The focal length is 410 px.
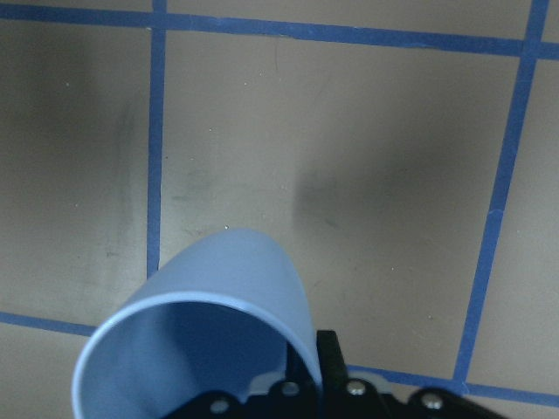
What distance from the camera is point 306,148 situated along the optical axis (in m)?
0.277

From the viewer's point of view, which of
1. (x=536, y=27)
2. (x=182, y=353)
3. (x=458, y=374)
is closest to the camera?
(x=182, y=353)

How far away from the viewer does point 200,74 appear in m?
0.274

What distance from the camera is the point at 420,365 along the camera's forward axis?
0.992ft

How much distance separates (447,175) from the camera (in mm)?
270

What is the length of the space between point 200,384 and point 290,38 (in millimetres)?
209

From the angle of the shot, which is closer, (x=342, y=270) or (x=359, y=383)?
(x=359, y=383)

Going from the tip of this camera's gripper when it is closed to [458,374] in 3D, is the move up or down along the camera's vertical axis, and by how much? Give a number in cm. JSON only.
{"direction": "down", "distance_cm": 6.5}

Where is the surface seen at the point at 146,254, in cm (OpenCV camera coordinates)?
(-10.3, 3.4, 30.9)

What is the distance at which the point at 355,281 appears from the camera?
29.4 cm

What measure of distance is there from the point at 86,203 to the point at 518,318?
1.063 feet

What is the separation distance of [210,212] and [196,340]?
0.128 m

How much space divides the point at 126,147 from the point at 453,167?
0.744ft

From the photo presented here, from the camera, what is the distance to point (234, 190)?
0.949 ft

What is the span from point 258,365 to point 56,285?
8.59 inches

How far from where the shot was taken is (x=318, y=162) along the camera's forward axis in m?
0.278

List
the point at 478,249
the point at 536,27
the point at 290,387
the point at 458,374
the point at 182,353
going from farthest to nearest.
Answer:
the point at 458,374, the point at 478,249, the point at 536,27, the point at 182,353, the point at 290,387

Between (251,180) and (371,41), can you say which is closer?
(371,41)

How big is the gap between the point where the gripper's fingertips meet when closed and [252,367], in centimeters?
3.8

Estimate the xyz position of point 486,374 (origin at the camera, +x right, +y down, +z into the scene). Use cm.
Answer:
(15.1, 12.1, 29.8)

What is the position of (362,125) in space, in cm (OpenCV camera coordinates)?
(5.3, -5.6, 26.9)

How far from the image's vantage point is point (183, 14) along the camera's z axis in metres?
0.266

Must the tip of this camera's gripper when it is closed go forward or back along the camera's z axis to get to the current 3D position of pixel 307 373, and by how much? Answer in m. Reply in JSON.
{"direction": "back", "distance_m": 0.037}

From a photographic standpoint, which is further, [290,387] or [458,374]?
[458,374]

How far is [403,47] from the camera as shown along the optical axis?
10.06 inches

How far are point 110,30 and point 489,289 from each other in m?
0.316

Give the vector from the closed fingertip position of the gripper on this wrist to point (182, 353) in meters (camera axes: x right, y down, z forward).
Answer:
(-0.054, 0.004, 0.013)
